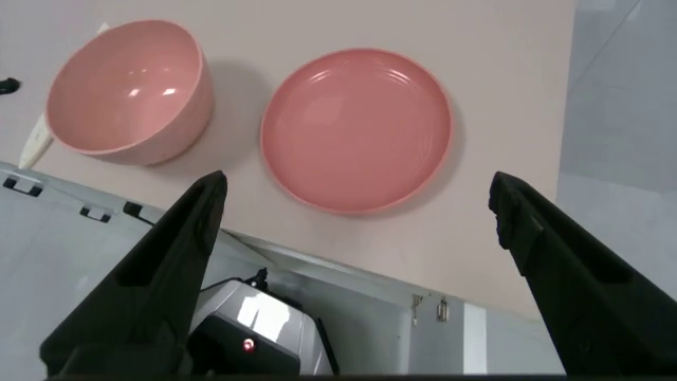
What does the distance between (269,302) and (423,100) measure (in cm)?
68.5

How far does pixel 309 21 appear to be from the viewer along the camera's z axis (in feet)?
1.148

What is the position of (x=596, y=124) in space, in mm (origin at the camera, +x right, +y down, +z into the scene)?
(628, -159, 820)

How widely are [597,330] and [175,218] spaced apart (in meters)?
0.103

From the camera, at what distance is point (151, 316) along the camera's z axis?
0.229 feet

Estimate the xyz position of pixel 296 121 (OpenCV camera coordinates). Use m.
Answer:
(-0.037, -0.066, 0.328)

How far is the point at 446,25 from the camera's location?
1.051 feet

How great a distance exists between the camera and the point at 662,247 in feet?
2.872

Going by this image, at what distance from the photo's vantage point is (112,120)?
1.131ft

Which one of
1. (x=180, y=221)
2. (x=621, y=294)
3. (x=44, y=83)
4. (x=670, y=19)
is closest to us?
(x=621, y=294)

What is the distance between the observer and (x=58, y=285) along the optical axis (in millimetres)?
1246

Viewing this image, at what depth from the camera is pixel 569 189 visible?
965 mm

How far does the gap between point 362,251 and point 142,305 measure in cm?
21.7

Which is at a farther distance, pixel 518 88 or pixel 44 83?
pixel 44 83

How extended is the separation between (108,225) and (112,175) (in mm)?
1154

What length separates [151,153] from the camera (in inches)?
11.69

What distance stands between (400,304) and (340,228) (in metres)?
0.718

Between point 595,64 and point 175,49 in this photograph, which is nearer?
point 175,49

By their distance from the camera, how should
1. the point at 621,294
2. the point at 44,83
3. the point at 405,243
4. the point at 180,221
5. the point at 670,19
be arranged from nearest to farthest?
1. the point at 621,294
2. the point at 180,221
3. the point at 405,243
4. the point at 44,83
5. the point at 670,19

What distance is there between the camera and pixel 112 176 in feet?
1.096

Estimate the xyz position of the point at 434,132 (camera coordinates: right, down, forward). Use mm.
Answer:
(85, -49, 295)

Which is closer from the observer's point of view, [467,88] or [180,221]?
[180,221]

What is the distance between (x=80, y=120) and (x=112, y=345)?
0.338m
